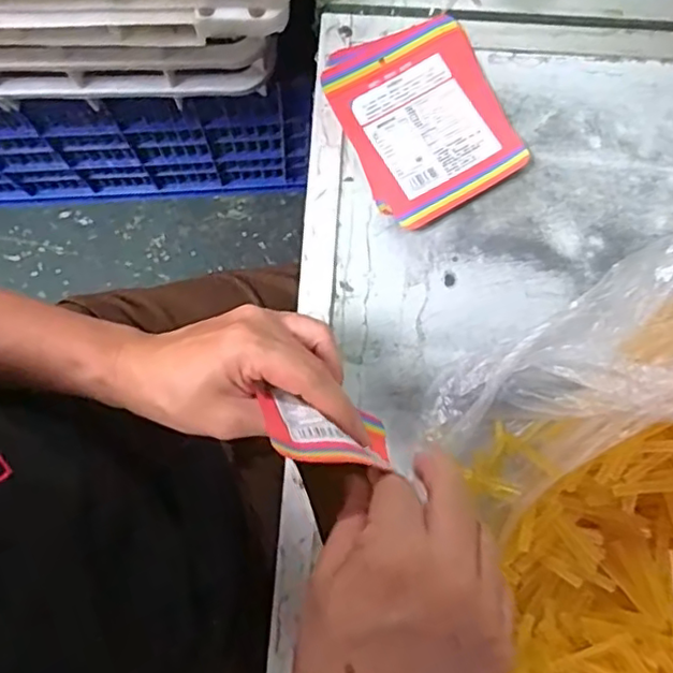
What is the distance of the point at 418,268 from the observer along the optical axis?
504mm

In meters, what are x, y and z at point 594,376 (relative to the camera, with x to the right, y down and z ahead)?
(0.162, 0.024, 0.431)

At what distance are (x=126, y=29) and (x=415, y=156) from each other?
267mm

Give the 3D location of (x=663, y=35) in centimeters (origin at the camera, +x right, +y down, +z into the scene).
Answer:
(26.4, -24.4, 52.9)

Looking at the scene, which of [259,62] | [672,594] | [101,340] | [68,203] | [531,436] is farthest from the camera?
[68,203]

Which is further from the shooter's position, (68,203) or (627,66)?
(68,203)

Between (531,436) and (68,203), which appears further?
(68,203)

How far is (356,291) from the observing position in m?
0.50

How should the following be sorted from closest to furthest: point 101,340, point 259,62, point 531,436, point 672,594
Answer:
point 101,340
point 672,594
point 531,436
point 259,62

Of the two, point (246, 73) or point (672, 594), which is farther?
point (246, 73)

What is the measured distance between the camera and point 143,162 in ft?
3.24

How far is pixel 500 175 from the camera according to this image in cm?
49.4

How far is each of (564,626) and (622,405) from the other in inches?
5.83

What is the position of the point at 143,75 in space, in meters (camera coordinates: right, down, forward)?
(-0.205, -0.278, 0.657)

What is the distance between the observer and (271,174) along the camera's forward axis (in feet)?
3.58

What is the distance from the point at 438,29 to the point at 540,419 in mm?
309

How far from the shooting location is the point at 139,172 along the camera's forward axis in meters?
1.02

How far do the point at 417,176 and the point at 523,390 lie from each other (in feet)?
0.57

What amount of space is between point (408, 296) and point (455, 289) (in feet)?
0.12

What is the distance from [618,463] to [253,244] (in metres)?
0.83

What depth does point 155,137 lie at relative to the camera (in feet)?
2.93

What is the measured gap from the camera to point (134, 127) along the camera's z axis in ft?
2.80

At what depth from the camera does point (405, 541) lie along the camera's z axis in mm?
270
